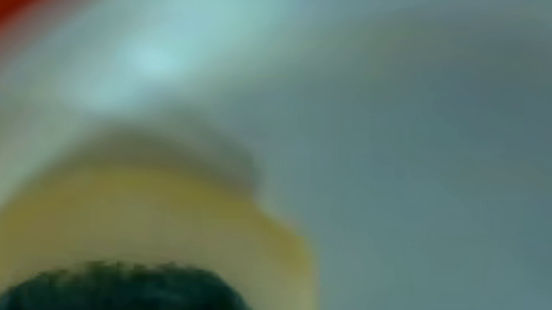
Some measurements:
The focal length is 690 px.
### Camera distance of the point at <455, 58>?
about 112 millimetres

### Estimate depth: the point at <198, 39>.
about 101 millimetres

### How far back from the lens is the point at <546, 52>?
about 116 millimetres

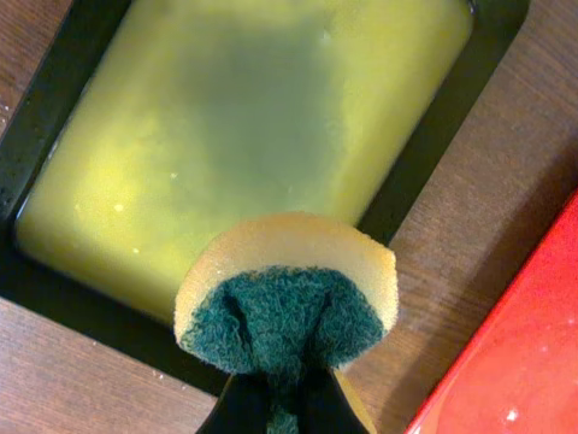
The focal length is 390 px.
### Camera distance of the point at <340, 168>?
about 237 millimetres

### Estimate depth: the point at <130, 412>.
about 246 millimetres

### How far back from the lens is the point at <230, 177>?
about 230 millimetres

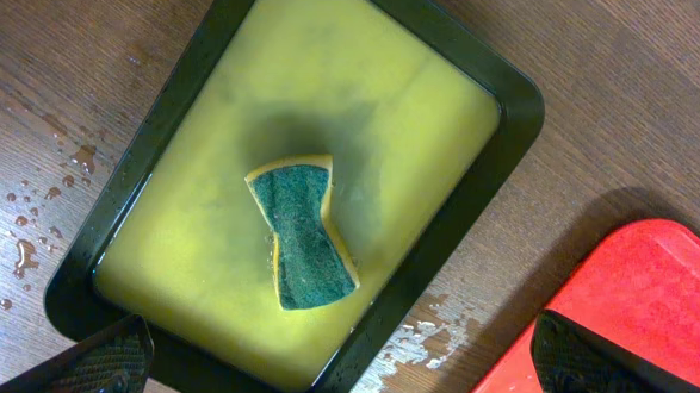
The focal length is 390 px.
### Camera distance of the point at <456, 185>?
about 268 millimetres

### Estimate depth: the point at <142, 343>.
about 92 millimetres

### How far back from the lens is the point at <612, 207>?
about 289 millimetres

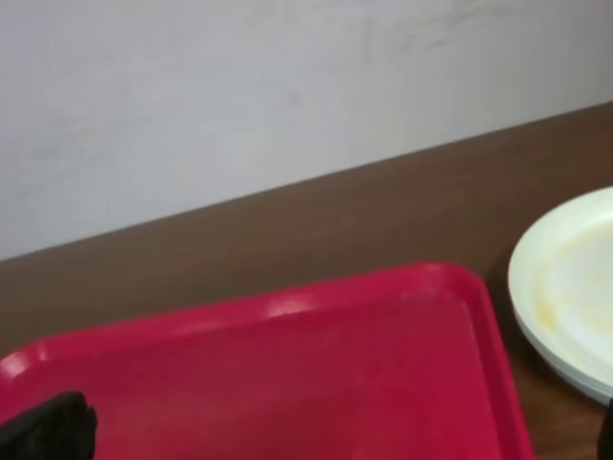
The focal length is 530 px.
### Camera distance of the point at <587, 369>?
about 258 millimetres

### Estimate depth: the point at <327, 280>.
about 407 millimetres

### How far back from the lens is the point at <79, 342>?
about 464 millimetres

